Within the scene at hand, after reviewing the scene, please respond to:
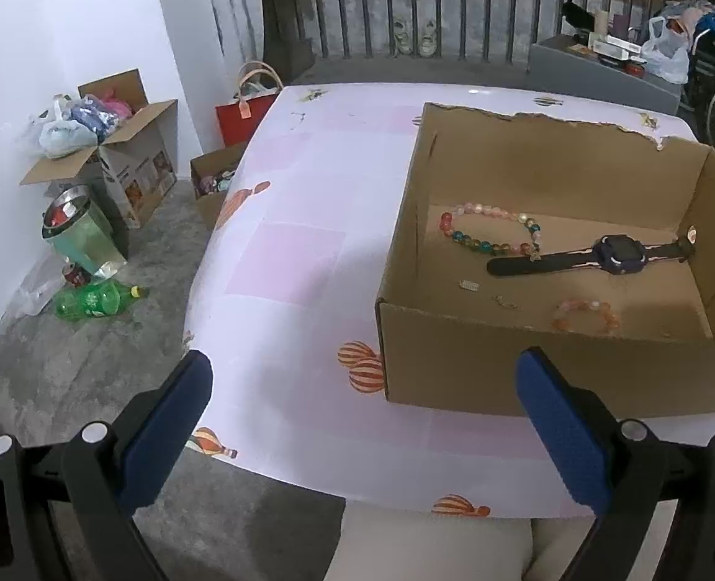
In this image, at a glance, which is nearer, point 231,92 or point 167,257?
point 167,257

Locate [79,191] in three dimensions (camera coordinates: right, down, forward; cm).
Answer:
(-85.0, -27.4, 90.8)

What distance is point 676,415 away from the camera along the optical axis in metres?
0.20

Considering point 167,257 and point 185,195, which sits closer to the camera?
point 167,257

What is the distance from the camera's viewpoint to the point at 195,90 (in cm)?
108.2

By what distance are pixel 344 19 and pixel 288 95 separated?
182.2 centimetres

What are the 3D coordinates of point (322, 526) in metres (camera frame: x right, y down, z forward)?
(-0.065, 0.433, 0.599)

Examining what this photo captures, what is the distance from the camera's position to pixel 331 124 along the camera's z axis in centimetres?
52.0

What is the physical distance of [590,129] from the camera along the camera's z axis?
0.874ft

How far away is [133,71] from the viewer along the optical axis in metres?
0.97

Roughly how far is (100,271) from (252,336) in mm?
1003

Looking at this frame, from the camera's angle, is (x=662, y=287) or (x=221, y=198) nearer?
(x=662, y=287)

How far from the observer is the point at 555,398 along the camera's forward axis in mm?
82

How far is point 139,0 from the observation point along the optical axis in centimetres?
76.3

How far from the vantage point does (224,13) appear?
40.25 inches

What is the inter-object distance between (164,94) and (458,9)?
1735 millimetres

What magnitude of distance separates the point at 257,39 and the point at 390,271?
4.636 ft
